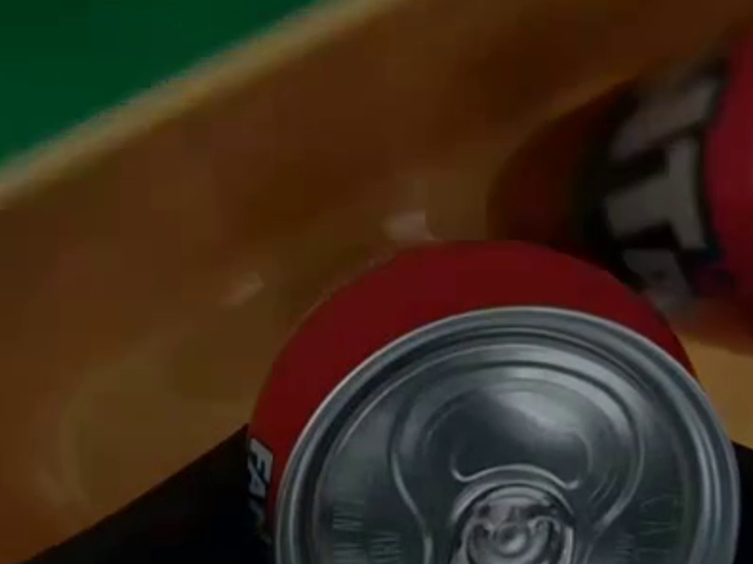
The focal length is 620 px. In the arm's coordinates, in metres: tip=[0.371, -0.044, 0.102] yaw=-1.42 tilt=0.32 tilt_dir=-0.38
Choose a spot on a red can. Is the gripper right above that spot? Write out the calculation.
Red can: pixel (494, 454)
Where the gripper would land: (455, 452)
Gap right in the image ~ -0.004 m
Gap up in the image ~ 0.008 m
Image right, in the arm's axes = (cos(yaw), sin(yaw)) = (cos(-1.42), sin(-1.42)) = (0.150, -0.989)
Image up, in the arm's axes = (-sin(yaw), cos(yaw)) = (0.989, 0.150)
Move = gap right * image right + gap up * image up = -0.004 * (0.150, -0.989) + 0.008 * (0.989, 0.150) = (0.007, 0.005) m
Target = tip + move = (0.371, -0.044) + (0.007, 0.005) = (0.378, -0.039) m
Distance to move = sqrt(0.007**2 + 0.005**2) = 0.009 m
Lined up (within 0.02 m)? 0.009 < 0.02, so yes
